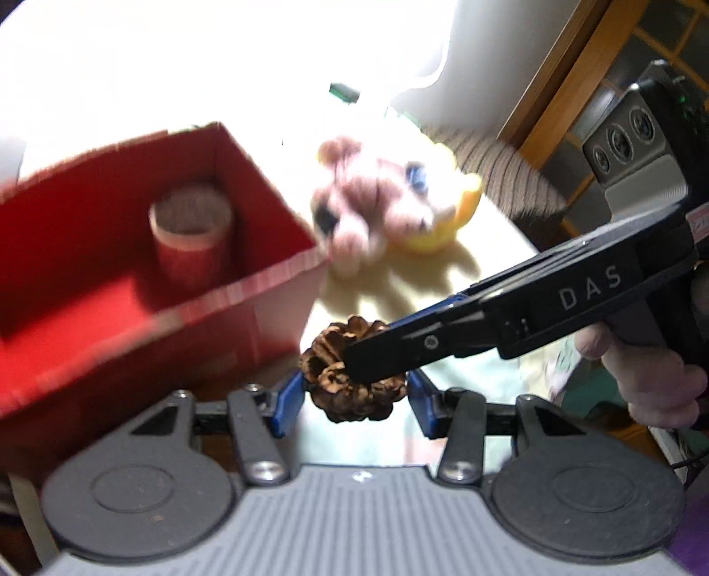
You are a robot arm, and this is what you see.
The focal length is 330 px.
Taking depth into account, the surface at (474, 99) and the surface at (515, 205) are 498 mm apart.
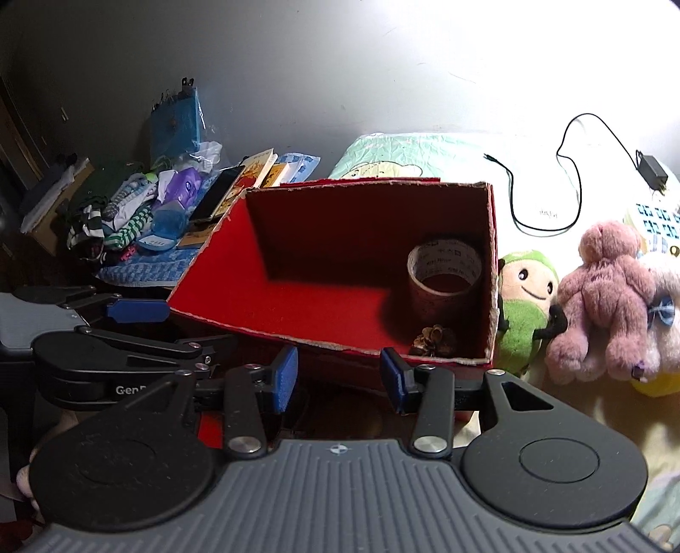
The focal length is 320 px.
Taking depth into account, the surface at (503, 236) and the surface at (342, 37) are 516 mm apart.
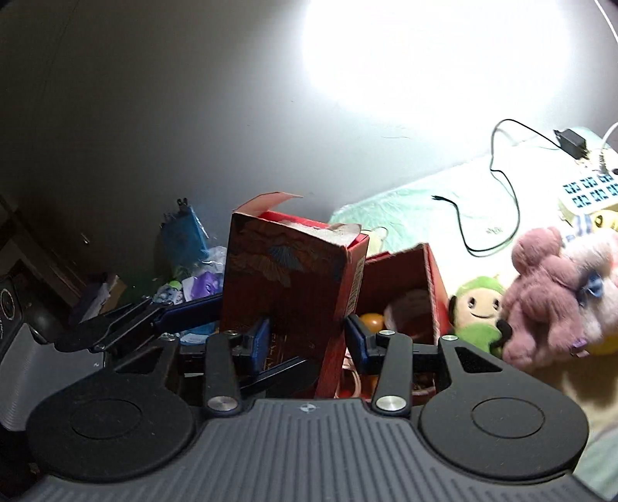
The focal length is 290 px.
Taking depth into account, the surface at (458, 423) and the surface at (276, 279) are 97 mm apart.
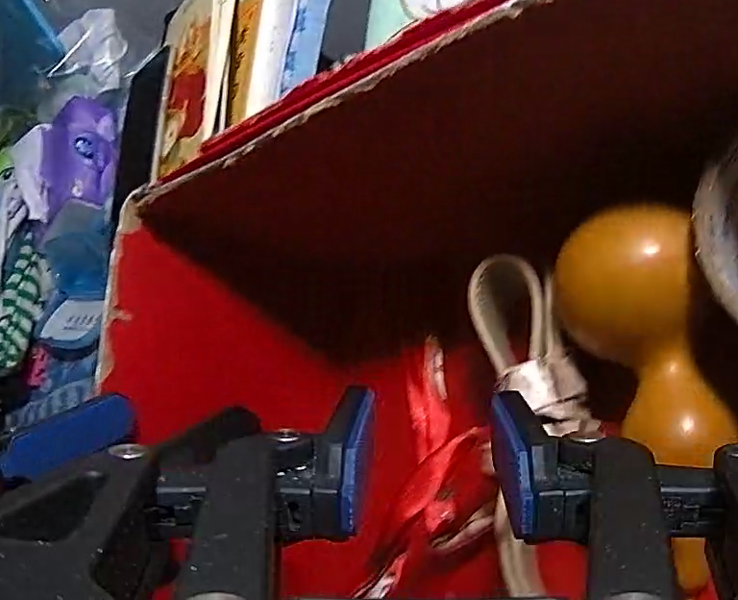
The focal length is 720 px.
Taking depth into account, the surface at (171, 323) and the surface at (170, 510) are 209 mm apart.
